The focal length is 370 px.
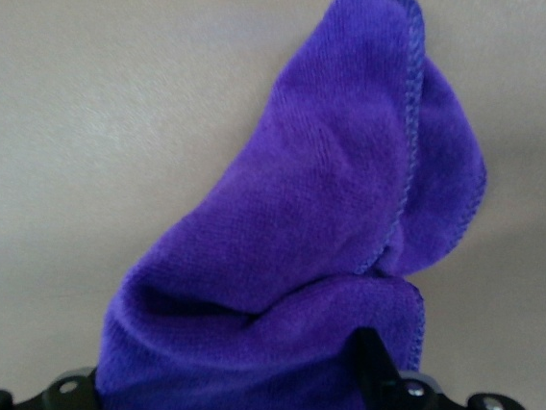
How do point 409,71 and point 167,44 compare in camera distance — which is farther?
point 167,44

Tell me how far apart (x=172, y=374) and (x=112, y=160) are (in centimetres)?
10.3

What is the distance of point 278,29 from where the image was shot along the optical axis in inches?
5.96

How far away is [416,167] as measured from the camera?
132 millimetres

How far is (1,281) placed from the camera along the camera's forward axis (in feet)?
0.617

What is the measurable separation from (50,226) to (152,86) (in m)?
0.084

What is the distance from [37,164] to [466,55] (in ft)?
0.636

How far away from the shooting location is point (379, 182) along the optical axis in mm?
117

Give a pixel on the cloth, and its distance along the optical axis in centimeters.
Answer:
(336, 210), 11.4 centimeters

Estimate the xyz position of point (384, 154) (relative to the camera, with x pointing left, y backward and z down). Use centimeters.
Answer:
(-3.5, -11.7, -1.6)

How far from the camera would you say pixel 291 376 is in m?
0.121

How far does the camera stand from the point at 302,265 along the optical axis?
11.3 cm

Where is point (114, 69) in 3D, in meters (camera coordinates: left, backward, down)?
(0.068, -0.161, -0.059)

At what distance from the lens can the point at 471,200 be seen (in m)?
0.138

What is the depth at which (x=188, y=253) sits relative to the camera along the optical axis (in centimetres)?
10.0

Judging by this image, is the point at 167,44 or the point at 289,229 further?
the point at 167,44

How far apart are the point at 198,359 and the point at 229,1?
0.135m

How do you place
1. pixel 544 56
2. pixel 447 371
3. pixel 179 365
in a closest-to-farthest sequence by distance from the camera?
1. pixel 179 365
2. pixel 544 56
3. pixel 447 371
